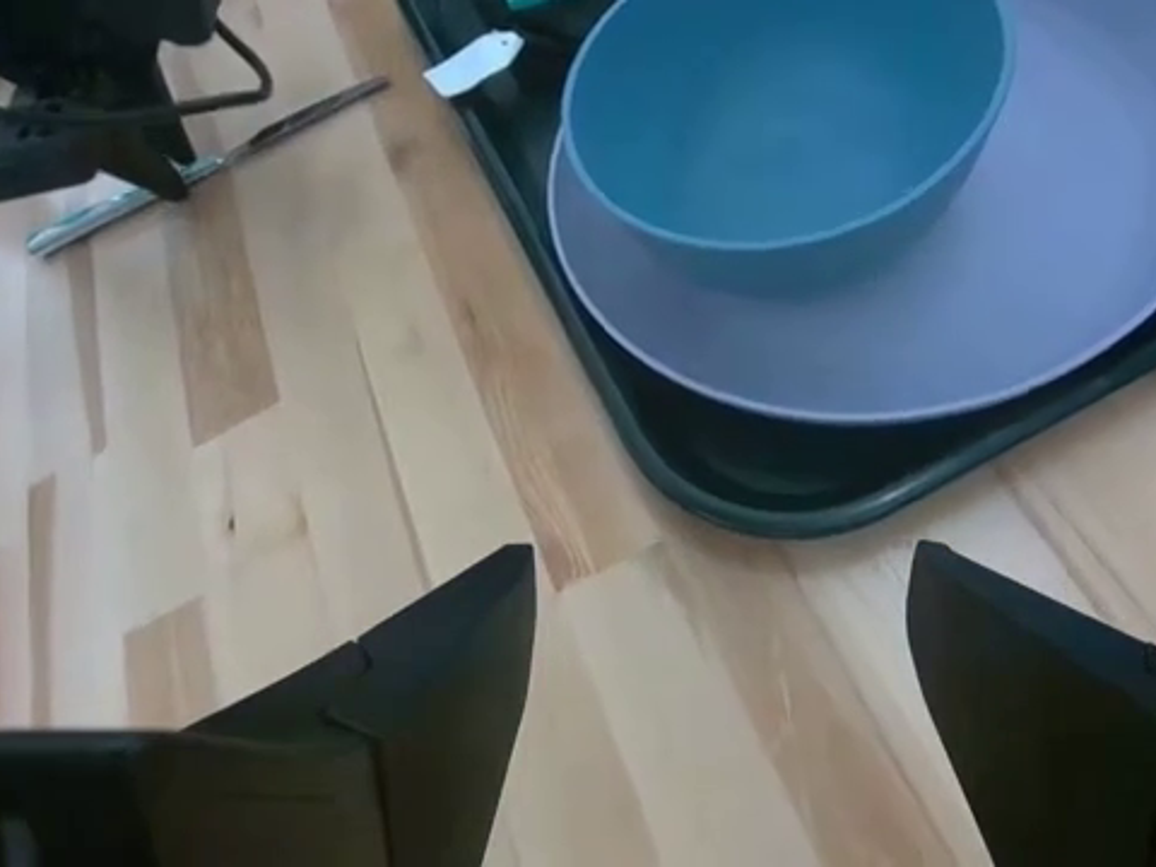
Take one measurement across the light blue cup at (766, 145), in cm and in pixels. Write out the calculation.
Physical span ≈ 13.4 cm
Opposite edges: (564, 145), (981, 145)
Span in the image = 981 - 564 = 417 px
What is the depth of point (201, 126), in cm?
46.5
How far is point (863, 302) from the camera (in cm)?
29.4
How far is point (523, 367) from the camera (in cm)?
33.2
